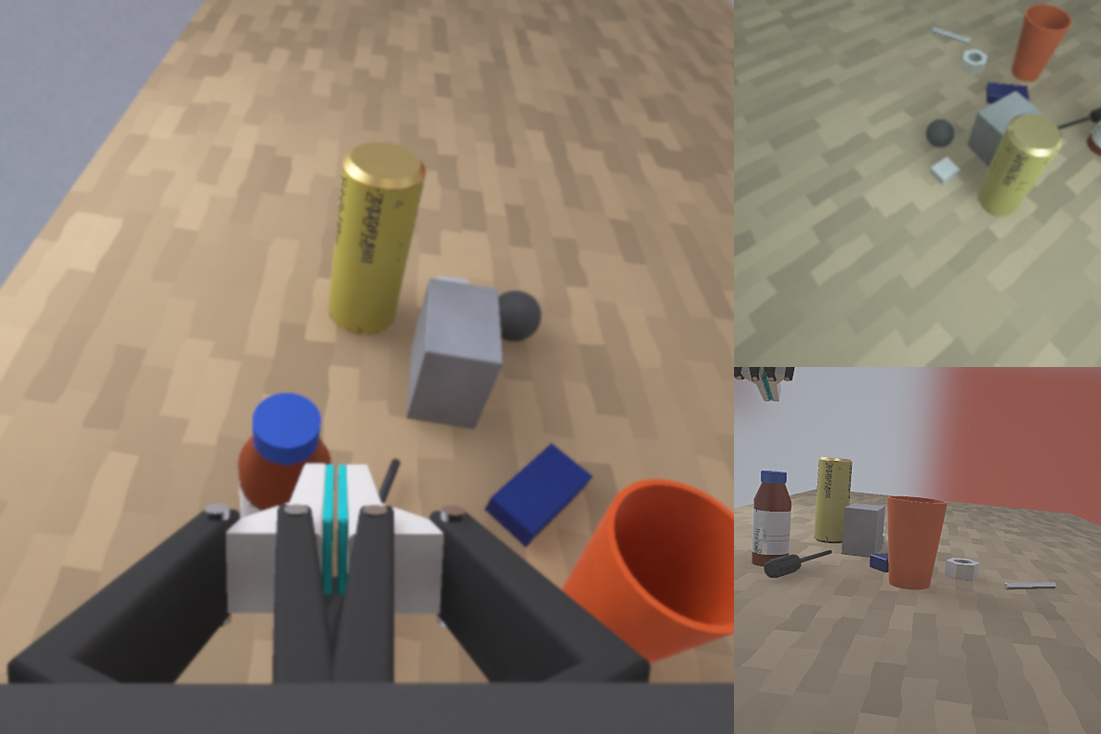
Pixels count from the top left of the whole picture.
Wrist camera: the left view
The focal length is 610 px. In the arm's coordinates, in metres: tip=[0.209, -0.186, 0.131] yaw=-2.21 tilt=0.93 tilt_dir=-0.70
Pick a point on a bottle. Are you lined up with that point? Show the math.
Bottle: pixel (279, 451)
Spot straight below the gripper: (302, 698)
Error right in the picture ≈ -0.018 m
Error up in the picture ≈ 0.069 m
Picture right, in the arm's axes = (cos(yaw), sin(yaw)) = (cos(-2.21), sin(-2.21)) = (-0.597, -0.803)
Picture up, in the arm's axes = (-sin(yaw), cos(yaw)) = (0.803, -0.597)
Move = error right × picture right + error up × picture up = -0.018 × (-0.597, -0.803) + 0.069 × (0.803, -0.597) = (0.066, -0.027) m
Target = tip + move = (0.209, -0.186) + (0.066, -0.027) = (0.275, -0.213) m
Distance to move = √(0.066² + (-0.027)²) = 0.071 m
Lined up (within 0.02 m)? 0.071 ≥ 0.02, so no
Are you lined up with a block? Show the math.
Block: pixel (537, 494)
Spot straight below the gripper: (302, 698)
Error right in the picture ≈ 0.136 m
Error up in the picture ≈ 0.110 m
Picture right, in the arm's axes = (cos(yaw), sin(yaw)) = (cos(-2.21), sin(-2.21)) = (-0.597, -0.803)
Picture up, in the arm's axes = (-sin(yaw), cos(yaw)) = (0.803, -0.597)
Move = error right × picture right + error up × picture up = 0.136 × (-0.597, -0.803) + 0.110 × (0.803, -0.597) = (0.007, -0.175) m
Target = tip + move = (0.209, -0.186) + (0.007, -0.175) = (0.216, -0.361) m
Distance to move = √(0.007² + (-0.175)²) = 0.175 m
Lined up (within 0.02 m)? 0.175 ≥ 0.02, so no
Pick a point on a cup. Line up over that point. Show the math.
Cup: pixel (673, 567)
Spot straight below the gripper: (302, 698)
Error right in the picture ≈ 0.182 m
Error up in the picture ≈ 0.050 m
Picture right, in the arm's axes = (cos(yaw), sin(yaw)) = (cos(-2.21), sin(-2.21)) = (-0.597, -0.803)
Picture up, in the arm's axes = (-sin(yaw), cos(yaw)) = (0.803, -0.597)
Move = error right × picture right + error up × picture up = 0.182 × (-0.597, -0.803) + 0.050 × (0.803, -0.597) = (-0.069, -0.176) m
Target = tip + move = (0.209, -0.186) + (-0.069, -0.176) = (0.140, -0.362) m
Distance to move = √((-0.069)² + (-0.176)²) = 0.189 m
Lined up already (within 0.02 m)? 0.189 ≥ 0.02, so no
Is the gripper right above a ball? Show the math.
Ball: pixel (519, 316)
Spot straight below the gripper: (302, 698)
Error right in the picture ≈ 0.147 m
Error up in the picture ≈ 0.251 m
Picture right, in the arm's axes = (cos(yaw), sin(yaw)) = (cos(-2.21), sin(-2.21)) = (-0.597, -0.803)
Picture up, in the arm's axes = (-sin(yaw), cos(yaw)) = (0.803, -0.597)
Move = error right × picture right + error up × picture up = 0.147 × (-0.597, -0.803) + 0.251 × (0.803, -0.597) = (0.114, -0.268) m
Target = tip + move = (0.209, -0.186) + (0.114, -0.268) = (0.323, -0.454) m
Distance to move = √(0.114² + (-0.268)²) = 0.291 m
Lined up (within 0.02 m)? 0.291 ≥ 0.02, so no
